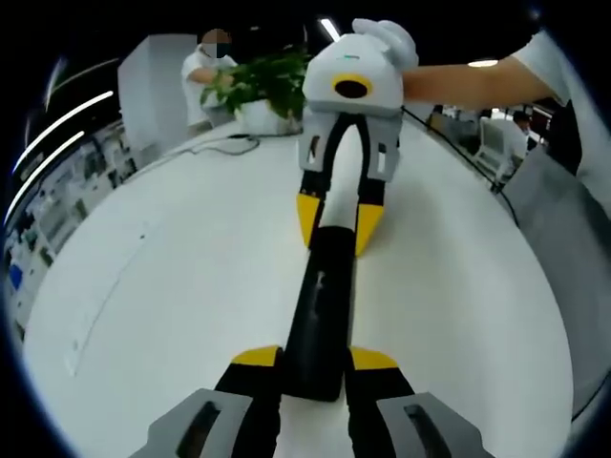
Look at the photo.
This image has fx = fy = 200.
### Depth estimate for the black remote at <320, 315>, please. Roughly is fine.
12 centimetres

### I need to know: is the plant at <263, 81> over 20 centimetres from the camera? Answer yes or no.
yes

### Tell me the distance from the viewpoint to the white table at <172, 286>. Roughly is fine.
17 centimetres

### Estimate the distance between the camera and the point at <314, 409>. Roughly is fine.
10 centimetres

